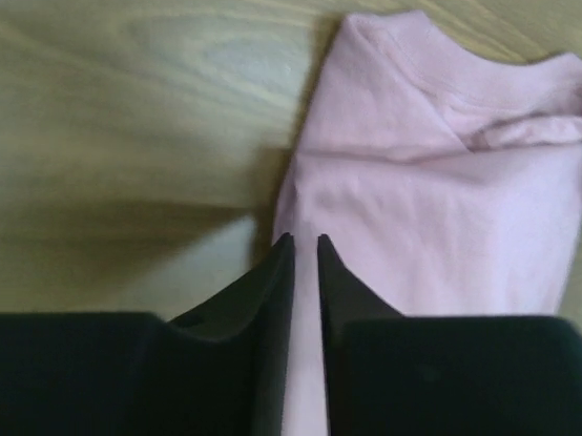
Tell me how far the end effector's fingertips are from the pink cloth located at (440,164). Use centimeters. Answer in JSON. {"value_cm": 7.7}
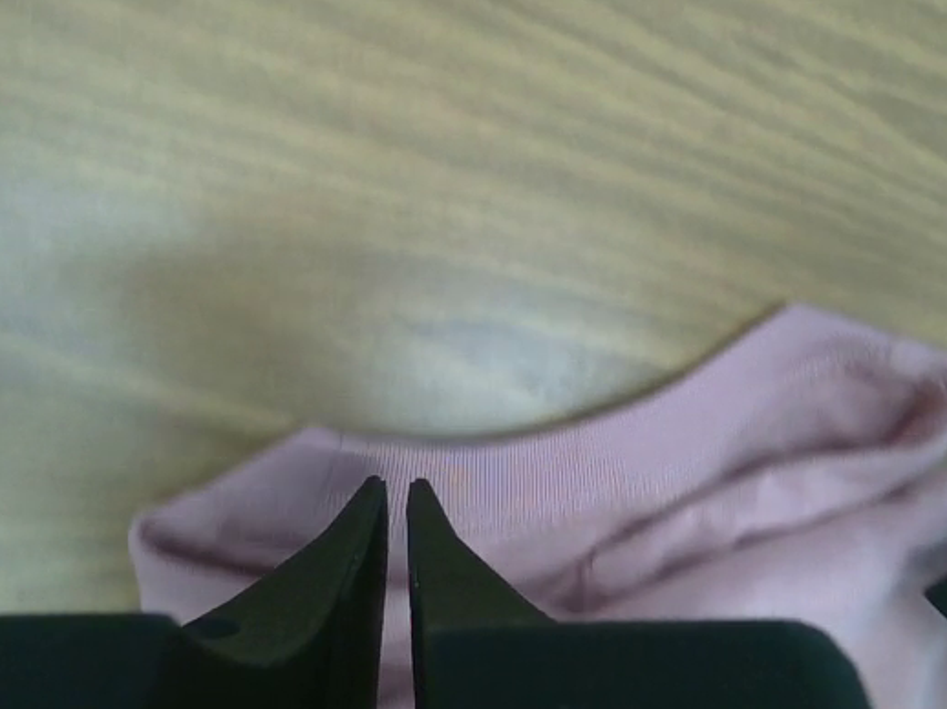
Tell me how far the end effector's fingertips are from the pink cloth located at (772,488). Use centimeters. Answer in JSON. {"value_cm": 9.9}
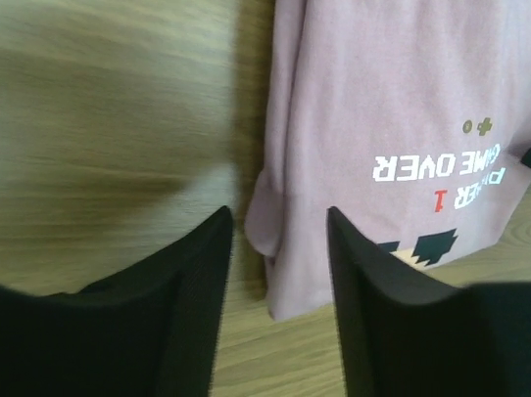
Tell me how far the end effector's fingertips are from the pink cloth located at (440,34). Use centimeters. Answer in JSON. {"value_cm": 11.4}
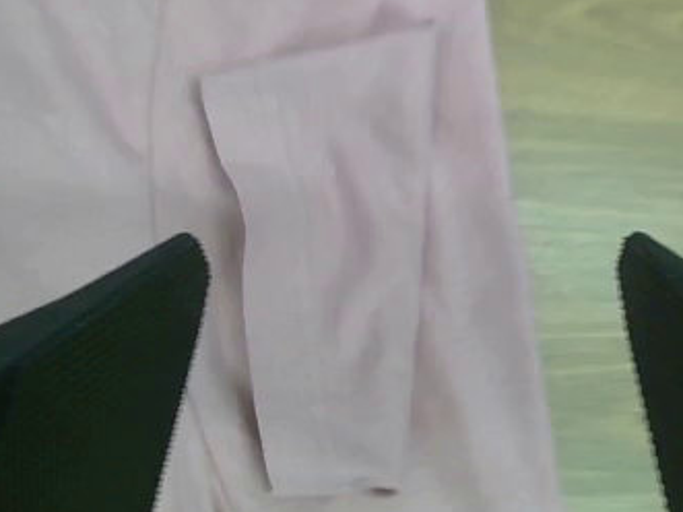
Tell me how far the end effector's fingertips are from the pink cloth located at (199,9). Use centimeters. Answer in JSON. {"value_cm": 19.1}
